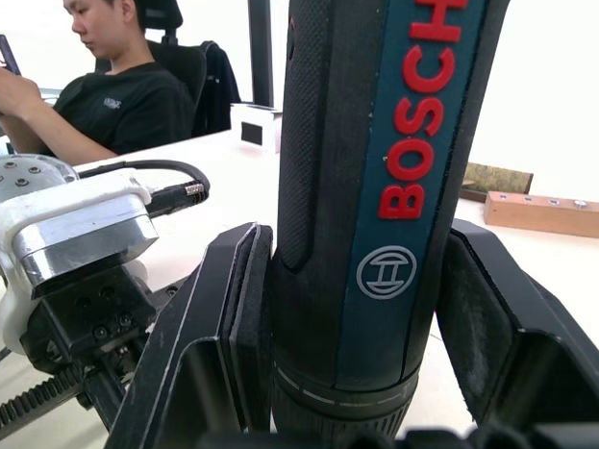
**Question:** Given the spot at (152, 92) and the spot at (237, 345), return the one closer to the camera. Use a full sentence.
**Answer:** Weighing the spot at (152, 92) against the spot at (237, 345) for camera distance, the nearer is the spot at (237, 345).

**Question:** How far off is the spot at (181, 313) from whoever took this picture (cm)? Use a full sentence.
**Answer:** The depth of the spot at (181, 313) is 6.2 centimetres.

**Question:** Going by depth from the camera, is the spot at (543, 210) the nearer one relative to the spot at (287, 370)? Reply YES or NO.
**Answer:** NO.

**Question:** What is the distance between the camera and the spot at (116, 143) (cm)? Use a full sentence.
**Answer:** Relative to the camera, the spot at (116, 143) sits at a depth of 87.3 centimetres.

